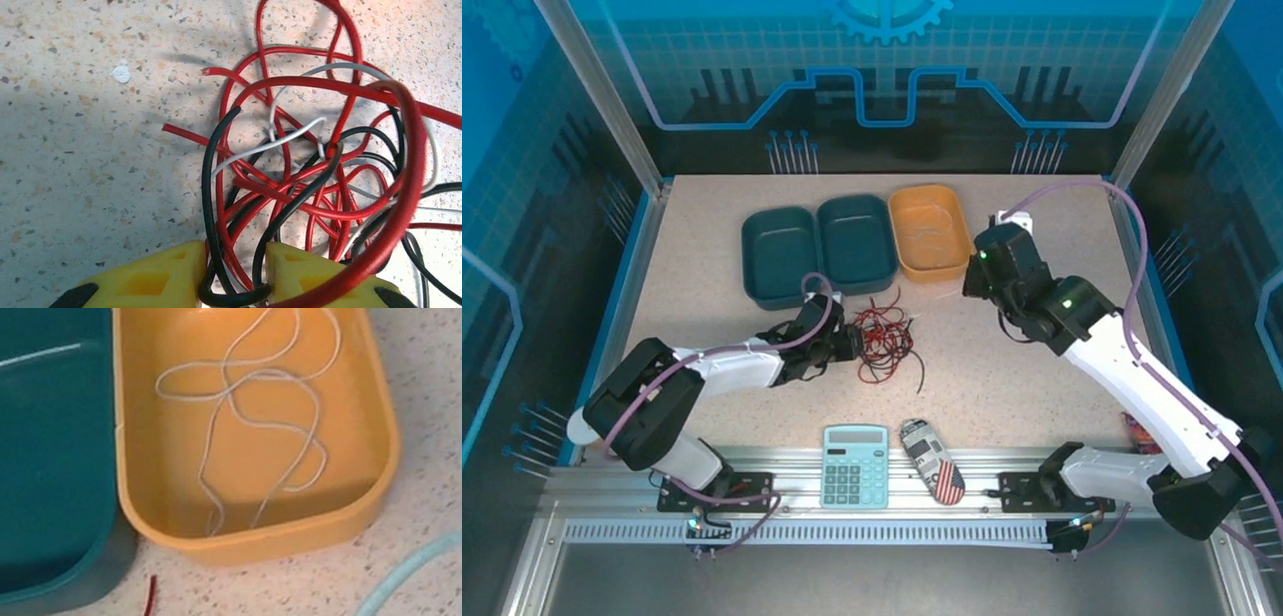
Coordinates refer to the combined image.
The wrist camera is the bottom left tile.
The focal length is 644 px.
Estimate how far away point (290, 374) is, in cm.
46.5
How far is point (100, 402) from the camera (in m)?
0.479
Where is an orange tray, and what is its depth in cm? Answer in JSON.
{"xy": [362, 375], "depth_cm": 41.8}
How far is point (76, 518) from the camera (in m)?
0.438
